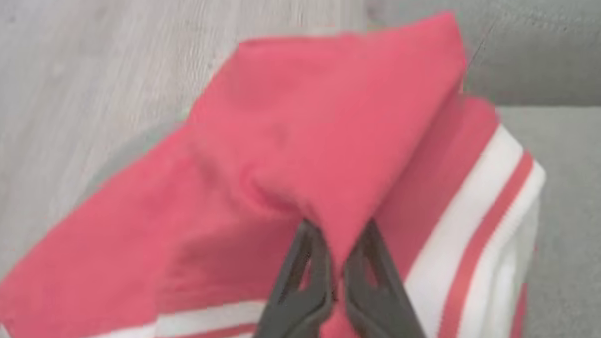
<question>Seen from the camera, which is farther off, the spot at (x=514, y=31) or the spot at (x=167, y=6)?</question>
<answer>spot at (x=167, y=6)</answer>
<question>Looking at this photo, what's the depth of the spot at (x=6, y=157)? (Unit: millimetres) Number only.</question>
<answer>751</answer>
<question>Checking: how far is the spot at (x=563, y=284) from my camera right now? (Unit: millimetres) Number only.</question>
<answer>206</answer>
<question>How far is it from the spot at (x=167, y=6) over to the spot at (x=556, y=51)? (Unit: millimetres) Number only.</question>
<answer>747</answer>
<question>600 mm — is the spot at (x=556, y=51) closer than that to the camera? Reply YES or NO.</question>
<answer>YES</answer>
